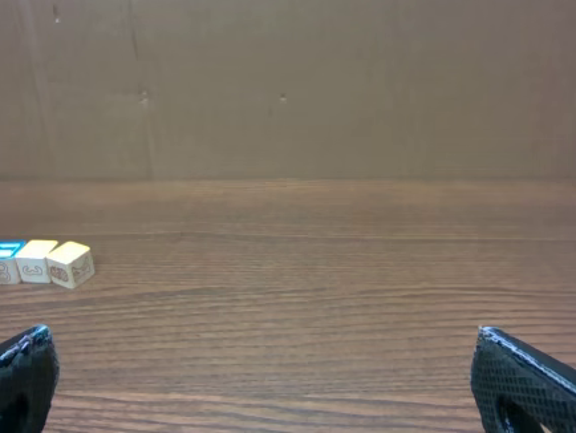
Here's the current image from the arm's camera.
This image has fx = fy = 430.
Suppose a fan blew on the pale block at (69,260) from the side that faces away from the centre of the picture. Which way would it get pushed, right or left?

right

If this photo were flipped horizontally, would the pale block at (69,260) appear on the left or right side of the gripper?

right

